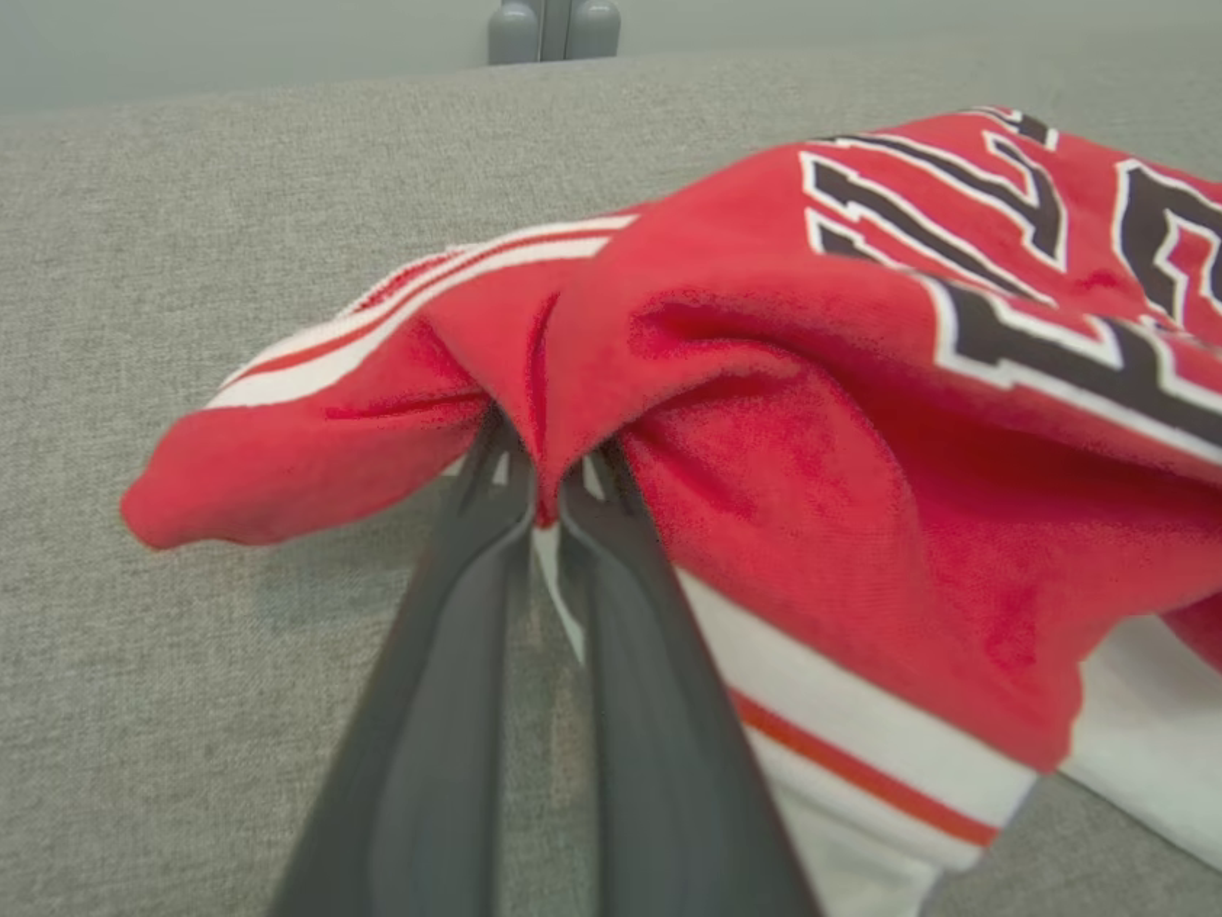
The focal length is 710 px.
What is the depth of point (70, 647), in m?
0.143
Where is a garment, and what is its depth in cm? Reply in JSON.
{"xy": [1019, 382], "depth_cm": 8.6}
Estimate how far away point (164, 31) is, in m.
0.504
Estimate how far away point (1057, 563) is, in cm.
10.2
